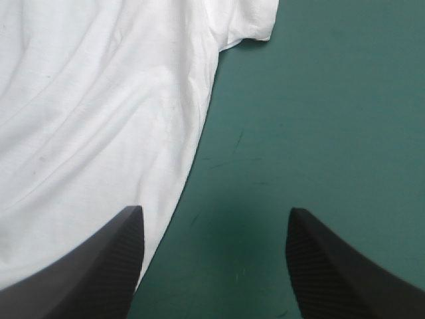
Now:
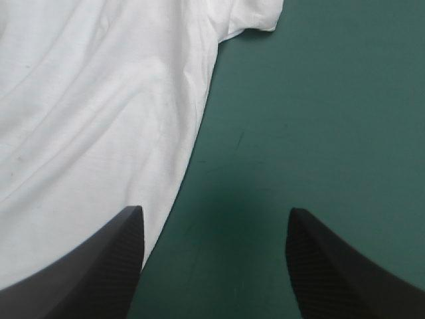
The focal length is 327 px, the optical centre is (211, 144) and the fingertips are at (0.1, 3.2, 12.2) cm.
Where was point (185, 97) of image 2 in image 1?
[189, 100]
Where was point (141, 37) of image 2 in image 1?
[150, 48]
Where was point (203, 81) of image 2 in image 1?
[206, 86]
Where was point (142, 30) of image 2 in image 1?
[151, 42]
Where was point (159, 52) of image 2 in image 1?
[165, 62]
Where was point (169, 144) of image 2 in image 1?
[176, 143]
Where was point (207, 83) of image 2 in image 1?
[209, 88]
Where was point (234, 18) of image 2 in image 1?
[233, 29]
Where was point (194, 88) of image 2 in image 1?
[197, 91]
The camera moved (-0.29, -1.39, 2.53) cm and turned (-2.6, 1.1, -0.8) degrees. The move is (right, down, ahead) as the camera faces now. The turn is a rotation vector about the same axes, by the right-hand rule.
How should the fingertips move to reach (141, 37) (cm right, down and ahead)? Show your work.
In image 1: (150, 48)
Lens distortion: small
Corrected for the turn = (150, 48) rotated by (2.6, -1.1, 0.8) degrees = (144, 30)
Parallax in y = 30 - 37 = -7 px, too small to triangulate
Depth ≈ 26.6 cm
Right of the camera = (x - centre x) * depth / focal length = (141 - 211) * 26.6 / 327 = -5.7 cm
Down from the camera = (y - centre y) * depth / focal length = (37 - 144) * 26.6 / 327 = -8.7 cm
Offset = (right, down, depth) - fingertips = (-5.7, -8.7, 26.6) - (0.1, 3.2, 12.2) = (-5.8, -11.9, 14.4) cm
Between the fingers? no
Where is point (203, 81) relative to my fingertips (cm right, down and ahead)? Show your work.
In image 1: (206, 86)
Lens distortion: small, but the point shifts too little to triangulate reliably
Depth ≈ 24.6 cm
Right of the camera = (x - centre x) * depth / focal length = (203 - 211) * 24.6 / 327 = -0.6 cm
Down from the camera = (y - centre y) * depth / focal length = (81 - 144) * 24.6 / 327 = -4.7 cm
Offset = (right, down, depth) - fingertips = (-0.6, -4.7, 24.6) - (0.1, 3.2, 12.2) = (-0.7, -7.9, 12.4) cm
Between the fingers? no
